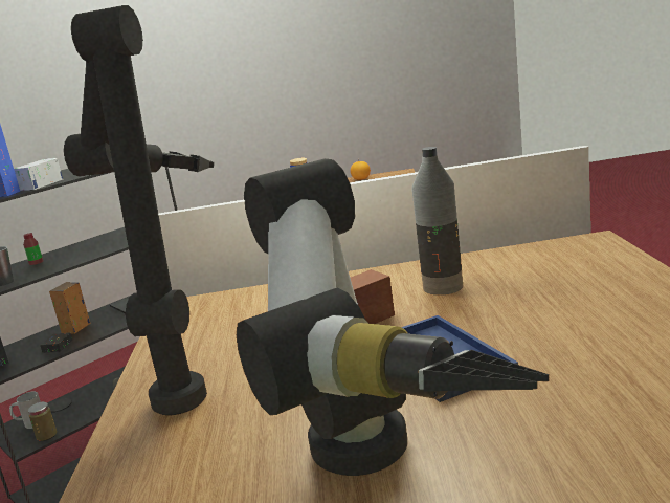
The distance from the camera to the bottle at pixel (437, 226) is 1.41 meters.
In camera coordinates, the spot at pixel (142, 278) has a depth of 1.09 meters.
The spot at pixel (431, 266) has a depth from the camera of 1.45 meters.
From the spot at pixel (108, 452) to the spot at pixel (431, 287) it is 0.74 meters.
Compared with the spot at pixel (108, 452), the spot at pixel (178, 247) is farther from the lens by 0.72 meters.
In the real scene, the spot at pixel (621, 358) and the spot at pixel (431, 266) are separated by 0.44 meters, point to point.
